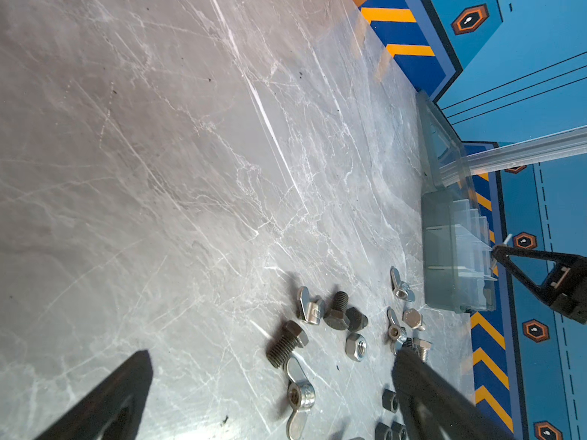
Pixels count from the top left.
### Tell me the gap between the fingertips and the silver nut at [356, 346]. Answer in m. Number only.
0.214

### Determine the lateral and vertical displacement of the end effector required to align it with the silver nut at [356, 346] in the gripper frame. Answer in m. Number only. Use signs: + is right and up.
0.092, -0.148

